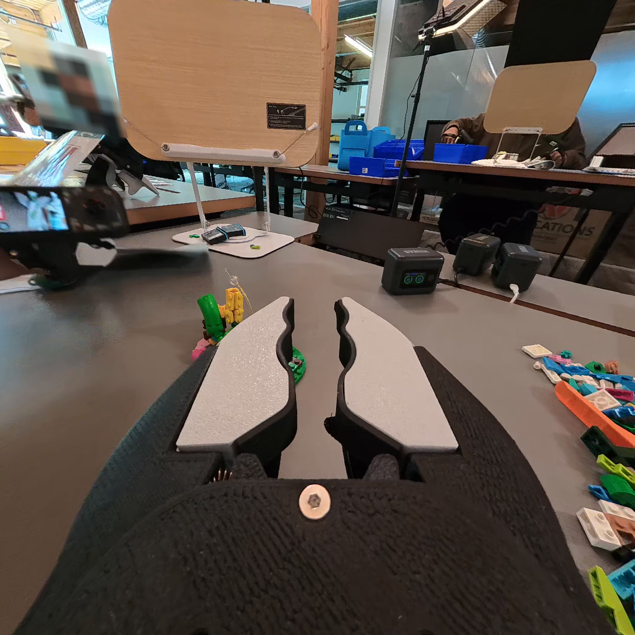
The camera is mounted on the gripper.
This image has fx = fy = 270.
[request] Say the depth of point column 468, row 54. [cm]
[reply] About 277.9 centimetres.
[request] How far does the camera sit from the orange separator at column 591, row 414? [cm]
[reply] About 21.5 centimetres.
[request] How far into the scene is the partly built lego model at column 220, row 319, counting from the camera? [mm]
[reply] About 257 millimetres.
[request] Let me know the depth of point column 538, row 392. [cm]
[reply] About 24.6 centimetres.
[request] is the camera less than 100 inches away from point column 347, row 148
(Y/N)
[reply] Y.
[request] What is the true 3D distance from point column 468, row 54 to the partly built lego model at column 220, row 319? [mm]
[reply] About 4088 millimetres.
